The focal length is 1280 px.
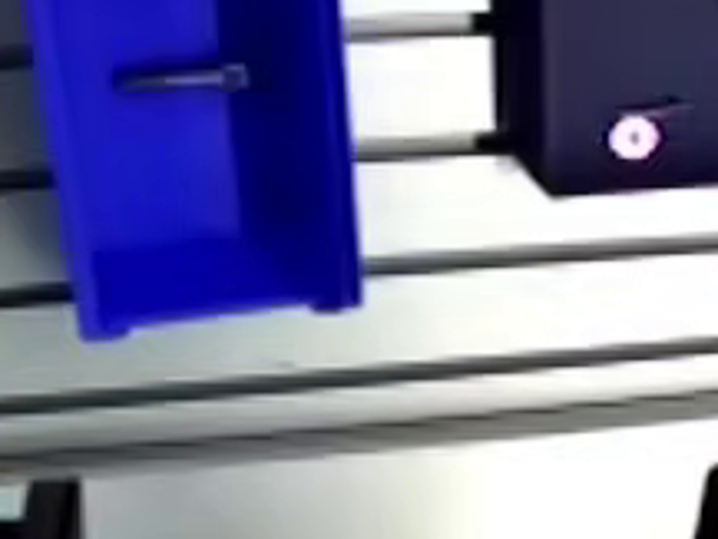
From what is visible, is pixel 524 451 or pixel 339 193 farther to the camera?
pixel 524 451

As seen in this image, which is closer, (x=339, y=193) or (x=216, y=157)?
(x=339, y=193)

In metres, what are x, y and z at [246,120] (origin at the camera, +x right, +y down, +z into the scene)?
(-0.043, -0.058, 0.493)

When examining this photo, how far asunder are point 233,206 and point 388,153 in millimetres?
67

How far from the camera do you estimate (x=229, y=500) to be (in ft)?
1.792

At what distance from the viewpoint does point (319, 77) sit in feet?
1.403

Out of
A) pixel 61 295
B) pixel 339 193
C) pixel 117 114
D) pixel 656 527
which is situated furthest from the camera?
pixel 656 527

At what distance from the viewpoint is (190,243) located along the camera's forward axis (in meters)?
0.507

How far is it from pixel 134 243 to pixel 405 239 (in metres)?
0.112

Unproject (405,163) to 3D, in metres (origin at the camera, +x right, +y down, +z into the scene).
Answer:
(0.019, -0.043, 0.516)

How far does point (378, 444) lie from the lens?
1.808ft

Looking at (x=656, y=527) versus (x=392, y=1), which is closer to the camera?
(x=392, y=1)

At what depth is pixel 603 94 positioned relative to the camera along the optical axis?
1.674 ft

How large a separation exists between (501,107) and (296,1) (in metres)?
0.109

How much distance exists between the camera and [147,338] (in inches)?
20.60

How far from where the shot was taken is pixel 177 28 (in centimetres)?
47.7

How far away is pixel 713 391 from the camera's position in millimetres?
582

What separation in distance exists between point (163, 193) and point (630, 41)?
199mm

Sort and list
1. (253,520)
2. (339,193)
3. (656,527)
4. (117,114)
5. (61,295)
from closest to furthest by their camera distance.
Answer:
1. (339,193)
2. (117,114)
3. (61,295)
4. (253,520)
5. (656,527)

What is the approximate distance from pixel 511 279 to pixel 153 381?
158 millimetres

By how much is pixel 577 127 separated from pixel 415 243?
8.3cm

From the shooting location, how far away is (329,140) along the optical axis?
0.434 meters

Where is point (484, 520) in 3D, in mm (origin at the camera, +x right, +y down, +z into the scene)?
(59, 114, 572)
